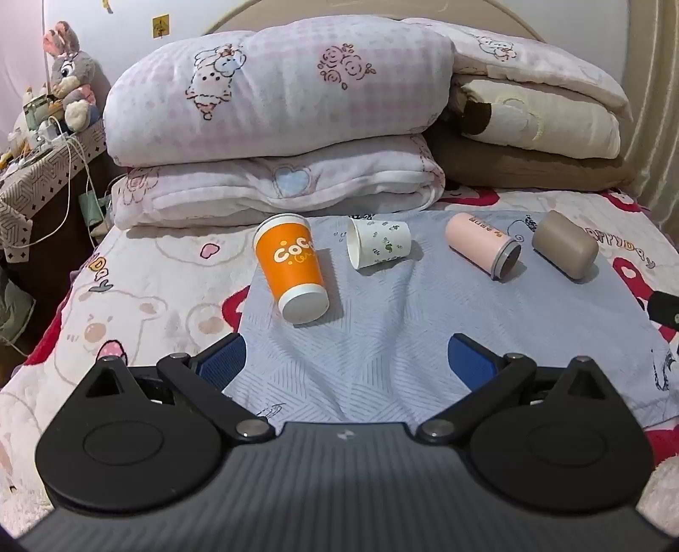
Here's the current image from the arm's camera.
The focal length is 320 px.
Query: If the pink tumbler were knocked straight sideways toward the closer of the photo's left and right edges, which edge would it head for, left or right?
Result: right
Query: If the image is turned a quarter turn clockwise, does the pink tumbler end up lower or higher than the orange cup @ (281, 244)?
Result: lower
